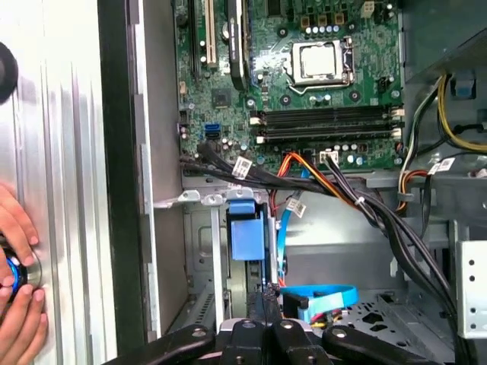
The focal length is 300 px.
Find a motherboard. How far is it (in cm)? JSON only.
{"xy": [281, 76], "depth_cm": 33.3}
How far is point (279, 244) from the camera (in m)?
0.290
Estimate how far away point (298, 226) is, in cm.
35.3
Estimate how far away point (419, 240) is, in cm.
25.0
